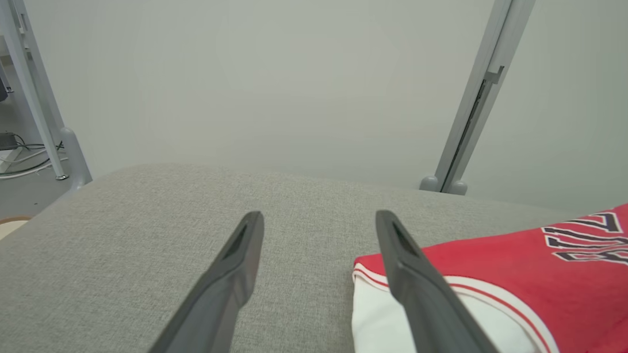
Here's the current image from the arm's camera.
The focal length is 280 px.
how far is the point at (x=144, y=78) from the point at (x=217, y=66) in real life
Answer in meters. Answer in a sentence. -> The straight-line distance between the point at (x=217, y=66) and the point at (x=144, y=78) is 0.179 m.
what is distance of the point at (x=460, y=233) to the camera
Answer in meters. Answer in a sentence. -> From where the picture was taken, the point at (x=460, y=233) is about 0.280 m away.
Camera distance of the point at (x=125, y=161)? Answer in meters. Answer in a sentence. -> From where the picture was taken, the point at (x=125, y=161) is about 0.770 m away.
